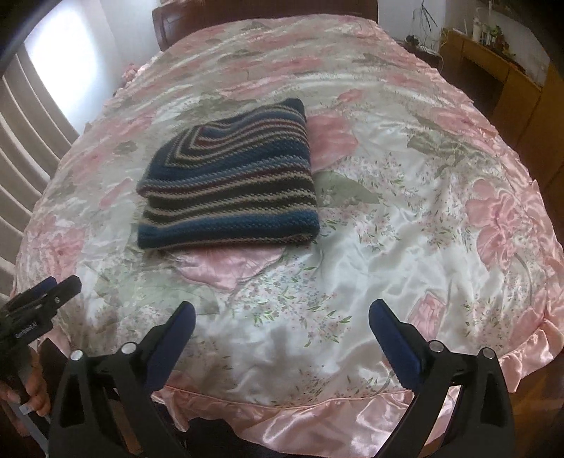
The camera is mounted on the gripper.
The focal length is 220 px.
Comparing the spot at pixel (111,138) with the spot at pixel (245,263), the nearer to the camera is the spot at pixel (245,263).
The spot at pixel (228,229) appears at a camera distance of 25.2 cm.
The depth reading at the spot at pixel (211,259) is 26.8 cm.
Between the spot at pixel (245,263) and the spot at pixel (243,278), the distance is 1.9 cm.
